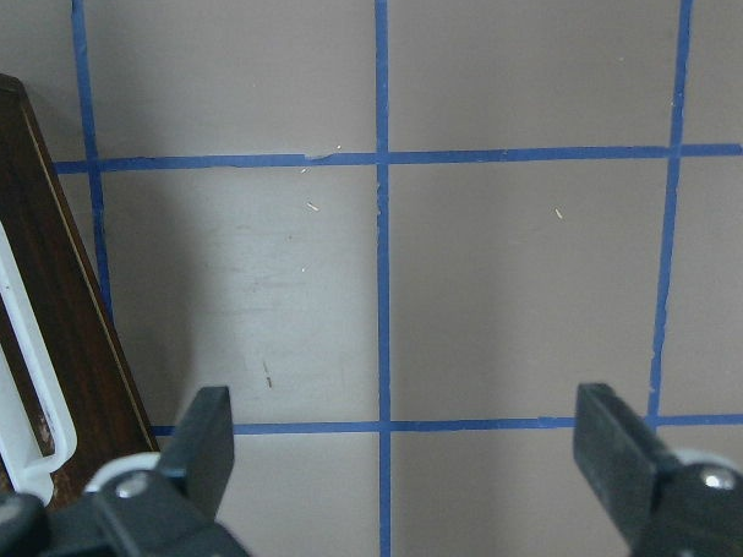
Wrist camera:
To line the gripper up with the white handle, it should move 0.206m left and 0.113m down.
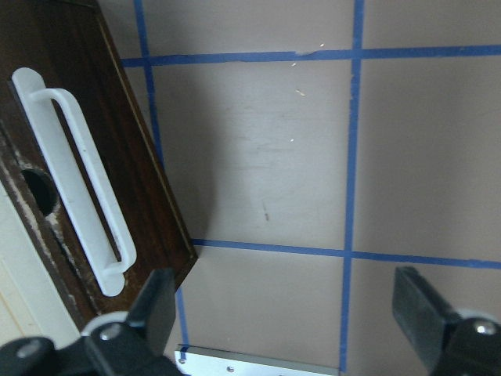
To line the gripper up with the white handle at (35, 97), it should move 0.188m left and 0.080m up.
